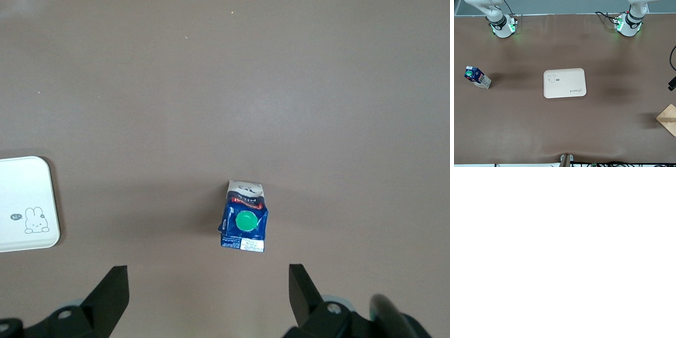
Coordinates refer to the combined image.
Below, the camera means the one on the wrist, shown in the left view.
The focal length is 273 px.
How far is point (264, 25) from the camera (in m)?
0.593
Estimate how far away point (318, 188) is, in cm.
63.5
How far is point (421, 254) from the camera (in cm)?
64.9
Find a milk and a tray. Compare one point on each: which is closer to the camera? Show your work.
Milk: at (243, 225), depth ≈ 43.4 cm
Tray: at (27, 204), depth ≈ 63.9 cm
Comparison: 43.4 < 63.9
Closer: milk
